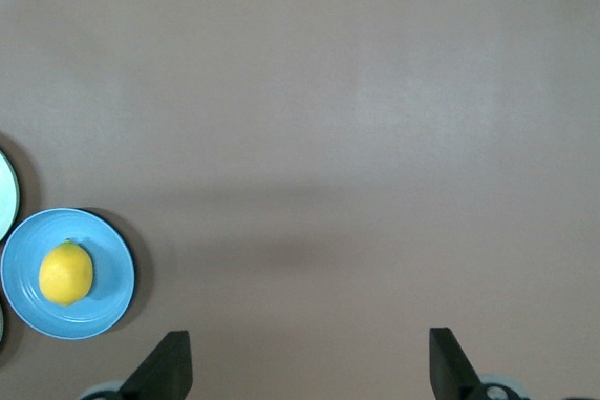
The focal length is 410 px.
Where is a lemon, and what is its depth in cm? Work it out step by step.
Location: (66, 269)
Edges: (46, 255), (85, 294)
Apparent span = √((85 − 46)² + (294 − 255)²) = 55 px
Physical span ≈ 7.6 cm
Depth = focal length × physical span ÷ apparent span = 410 × 7.6 ÷ 55 = 56.7 cm
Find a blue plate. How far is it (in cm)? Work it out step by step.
Location: (89, 316)
Edges: (67, 208), (67, 338)
Apparent span = 338 − 208 = 130 px
Physical span ≈ 19.7 cm
Depth = focal length × physical span ÷ apparent span = 410 × 19.7 ÷ 130 = 62.1 cm
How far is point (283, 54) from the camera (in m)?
0.58
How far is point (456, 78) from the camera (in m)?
0.57
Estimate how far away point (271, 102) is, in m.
0.58
